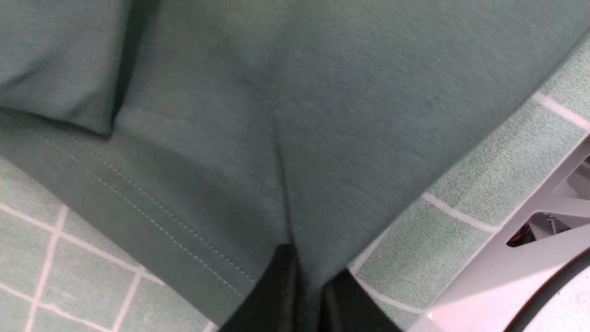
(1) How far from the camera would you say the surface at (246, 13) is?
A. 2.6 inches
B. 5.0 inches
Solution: B. 5.0 inches
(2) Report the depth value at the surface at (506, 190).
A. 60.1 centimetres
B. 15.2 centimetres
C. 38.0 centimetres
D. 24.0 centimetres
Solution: B. 15.2 centimetres
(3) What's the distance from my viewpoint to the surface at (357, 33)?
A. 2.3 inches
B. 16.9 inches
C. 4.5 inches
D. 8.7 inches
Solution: C. 4.5 inches
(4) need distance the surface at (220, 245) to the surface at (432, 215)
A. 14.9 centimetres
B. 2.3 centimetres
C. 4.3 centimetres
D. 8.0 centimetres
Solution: D. 8.0 centimetres
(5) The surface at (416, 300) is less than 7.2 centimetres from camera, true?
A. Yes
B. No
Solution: B. No
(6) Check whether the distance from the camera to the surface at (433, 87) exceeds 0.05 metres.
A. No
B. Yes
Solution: B. Yes
